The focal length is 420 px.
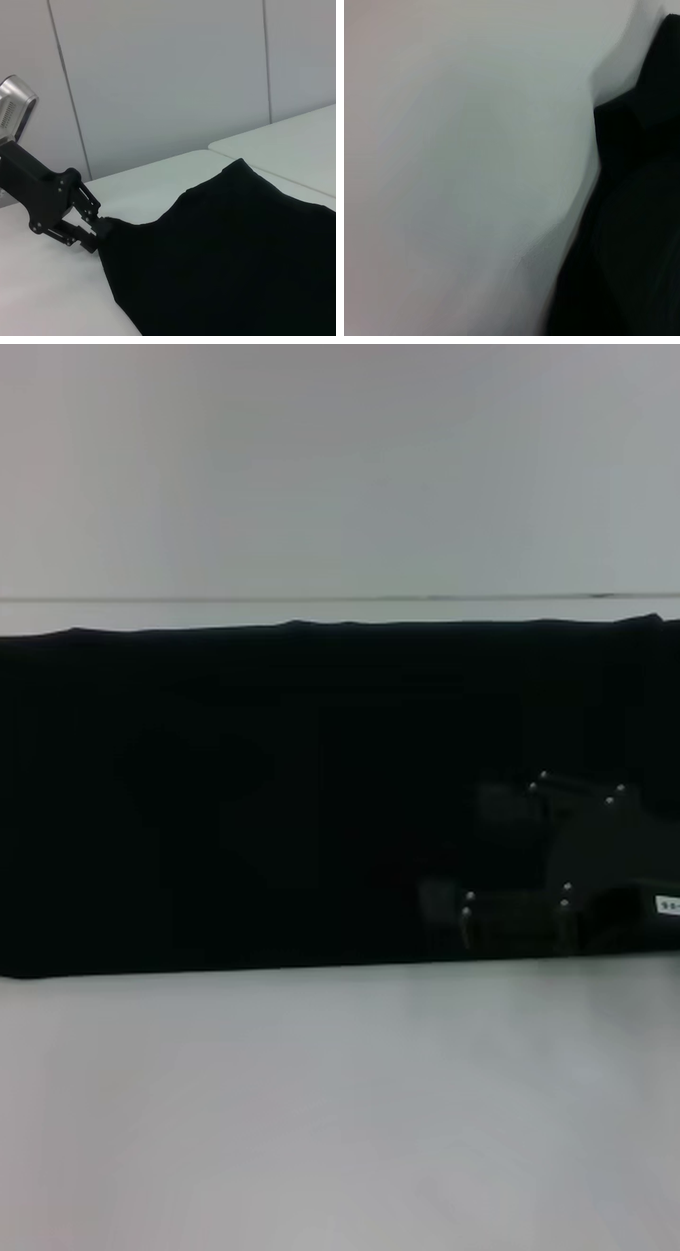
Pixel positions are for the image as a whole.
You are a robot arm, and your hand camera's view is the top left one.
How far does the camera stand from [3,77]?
700mm

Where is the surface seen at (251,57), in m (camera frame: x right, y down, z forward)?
(0.169, -0.223, 0.856)

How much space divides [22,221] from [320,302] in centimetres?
43.2

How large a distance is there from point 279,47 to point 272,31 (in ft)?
0.123

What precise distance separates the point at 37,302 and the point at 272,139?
52.8 centimetres

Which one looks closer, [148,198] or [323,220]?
[323,220]

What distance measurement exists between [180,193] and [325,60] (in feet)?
1.734

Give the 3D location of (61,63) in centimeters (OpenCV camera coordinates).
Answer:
(-18.0, -17.7, 72.6)

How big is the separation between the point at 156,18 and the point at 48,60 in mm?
204

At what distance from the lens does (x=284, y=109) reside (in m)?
0.927

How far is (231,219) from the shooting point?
0.512 meters

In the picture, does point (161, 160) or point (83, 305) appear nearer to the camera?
point (83, 305)

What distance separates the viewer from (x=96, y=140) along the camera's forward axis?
78.6 centimetres

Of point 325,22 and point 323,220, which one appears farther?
point 325,22

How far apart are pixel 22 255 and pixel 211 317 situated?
0.889 feet

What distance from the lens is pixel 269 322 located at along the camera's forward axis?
34.0 cm

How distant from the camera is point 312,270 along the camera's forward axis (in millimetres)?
395

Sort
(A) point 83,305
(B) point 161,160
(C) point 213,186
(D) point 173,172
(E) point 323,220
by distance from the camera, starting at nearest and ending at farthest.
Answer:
(A) point 83,305 → (E) point 323,220 → (C) point 213,186 → (D) point 173,172 → (B) point 161,160

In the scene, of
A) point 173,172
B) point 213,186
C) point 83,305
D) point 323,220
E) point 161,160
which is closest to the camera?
point 83,305

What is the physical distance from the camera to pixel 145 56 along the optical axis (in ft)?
2.540

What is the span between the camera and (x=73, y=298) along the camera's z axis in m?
0.422

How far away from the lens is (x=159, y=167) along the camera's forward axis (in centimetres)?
74.8

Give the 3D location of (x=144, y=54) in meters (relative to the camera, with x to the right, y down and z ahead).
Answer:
(-0.042, -0.206, 0.772)
